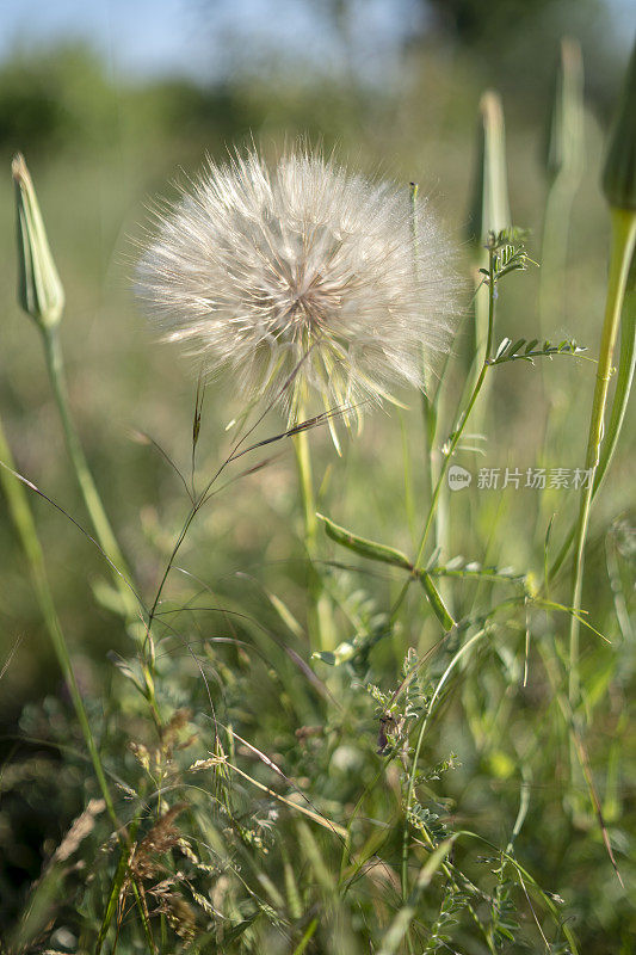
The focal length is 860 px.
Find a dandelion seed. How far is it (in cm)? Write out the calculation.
Location: (302, 279)
Edges: (149, 244), (452, 318)
Size in the image = sqrt((452 - 149)^2 + (318 - 244)^2) = 312 px
Real size: about 7.8 cm
Distance = focal length * real size / size in the image = 860 * 7.8 / 312 = 21.5 cm
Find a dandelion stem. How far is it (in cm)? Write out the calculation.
Location: (309, 518)
Edges: (300, 416), (323, 649)
Size in the image = sqrt((323 - 300)^2 + (649 - 416)^2) = 234 px
Real size: about 6.9 cm
Distance = focal length * real size / size in the image = 860 * 6.9 / 234 = 25.4 cm
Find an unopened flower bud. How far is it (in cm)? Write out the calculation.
Location: (35, 254)
Edges: (18, 153), (47, 327)
Size in the image = sqrt((47 - 18)^2 + (327 - 153)^2) = 176 px
Real size: about 5.2 cm
Distance = focal length * real size / size in the image = 860 * 5.2 / 176 = 25.4 cm
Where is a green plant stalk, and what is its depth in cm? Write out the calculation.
Location: (98, 516)
Edges: (41, 330), (159, 727)
Size in the image = sqrt((159 - 41)^2 + (727 - 330)^2) = 414 px
Real size: about 12.5 cm
Distance = focal length * real size / size in the image = 860 * 12.5 / 414 = 26.0 cm
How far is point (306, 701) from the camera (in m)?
0.288
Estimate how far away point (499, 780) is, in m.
0.258
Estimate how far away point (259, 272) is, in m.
0.216
